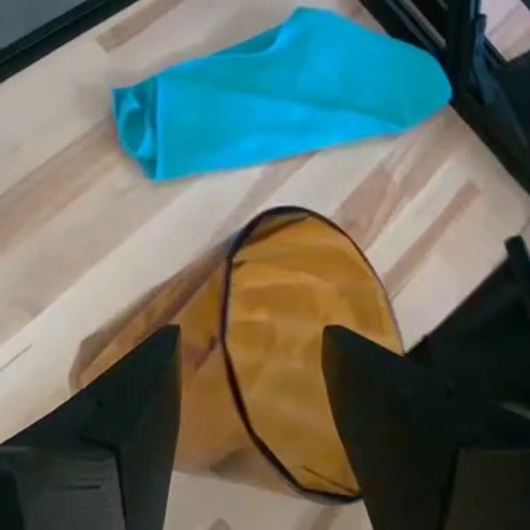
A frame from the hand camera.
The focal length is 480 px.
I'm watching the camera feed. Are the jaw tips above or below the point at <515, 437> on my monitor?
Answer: Above.
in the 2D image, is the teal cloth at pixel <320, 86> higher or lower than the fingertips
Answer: Higher.
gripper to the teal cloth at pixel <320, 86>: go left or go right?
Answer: right
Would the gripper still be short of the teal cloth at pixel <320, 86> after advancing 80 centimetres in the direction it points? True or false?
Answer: False.
